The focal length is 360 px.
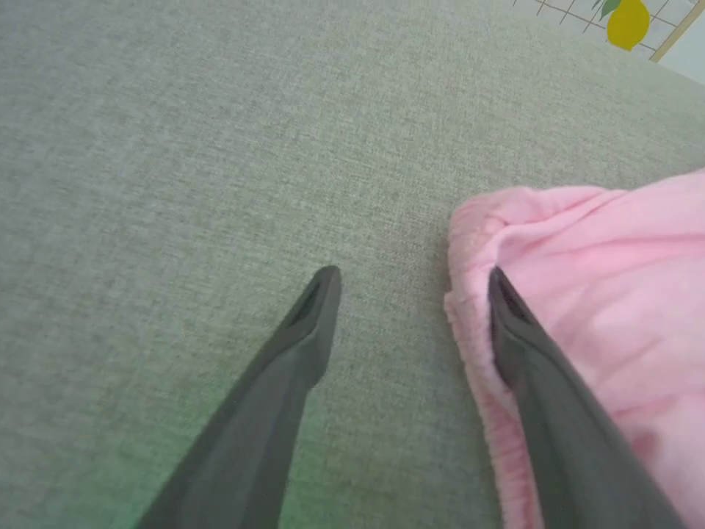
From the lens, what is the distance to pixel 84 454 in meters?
0.087

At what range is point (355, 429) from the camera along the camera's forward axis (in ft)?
0.309

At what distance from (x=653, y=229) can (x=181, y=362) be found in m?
0.164

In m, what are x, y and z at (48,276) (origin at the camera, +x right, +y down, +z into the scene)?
(-0.081, 0.003, 0.102)

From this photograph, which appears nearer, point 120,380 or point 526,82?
point 120,380

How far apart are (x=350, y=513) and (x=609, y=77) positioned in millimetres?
251

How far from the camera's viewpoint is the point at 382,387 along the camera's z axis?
9.9 cm

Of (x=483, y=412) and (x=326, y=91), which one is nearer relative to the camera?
(x=483, y=412)

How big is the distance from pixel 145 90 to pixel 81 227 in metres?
0.058

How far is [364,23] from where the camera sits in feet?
0.563

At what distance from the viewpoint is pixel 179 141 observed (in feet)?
0.411

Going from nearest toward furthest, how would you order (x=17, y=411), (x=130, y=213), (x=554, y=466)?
1. (x=554, y=466)
2. (x=17, y=411)
3. (x=130, y=213)

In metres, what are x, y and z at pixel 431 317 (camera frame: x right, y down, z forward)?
(0.024, 0.016, 0.108)

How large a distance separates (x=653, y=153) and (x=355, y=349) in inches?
7.08

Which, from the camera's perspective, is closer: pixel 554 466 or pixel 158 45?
pixel 554 466

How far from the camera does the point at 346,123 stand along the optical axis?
0.138 meters

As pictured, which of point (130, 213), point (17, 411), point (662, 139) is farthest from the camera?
point (662, 139)

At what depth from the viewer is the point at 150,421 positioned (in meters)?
0.091

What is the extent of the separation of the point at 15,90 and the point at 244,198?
3.56 inches

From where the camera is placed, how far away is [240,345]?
0.100 metres

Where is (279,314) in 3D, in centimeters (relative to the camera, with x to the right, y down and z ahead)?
(-2.0, 1.4, 10.4)

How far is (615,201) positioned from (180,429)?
0.534 ft

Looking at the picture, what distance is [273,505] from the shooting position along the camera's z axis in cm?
6.8
